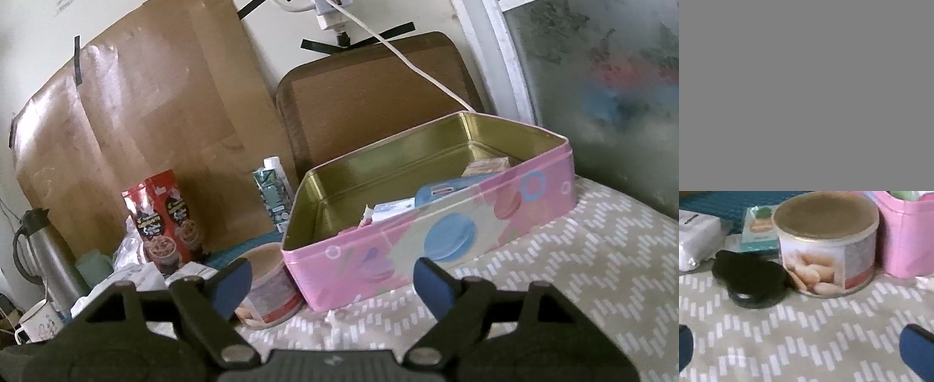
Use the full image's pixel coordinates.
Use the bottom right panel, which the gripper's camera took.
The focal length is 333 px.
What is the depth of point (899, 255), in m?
0.253
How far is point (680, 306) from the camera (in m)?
0.249
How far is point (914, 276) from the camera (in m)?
0.261
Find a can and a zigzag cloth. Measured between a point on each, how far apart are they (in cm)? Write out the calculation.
Can: at (828, 247), depth ≈ 22.6 cm
Zigzag cloth: at (837, 345), depth ≈ 20.9 cm
Difference across the image ≈ 6.5 cm
Depth difference = 22.6 − 20.9 = 1.7 cm
Distance = √(difference across the image² + depth difference²) = √(6.5² + 1.7²) = 6.7 cm
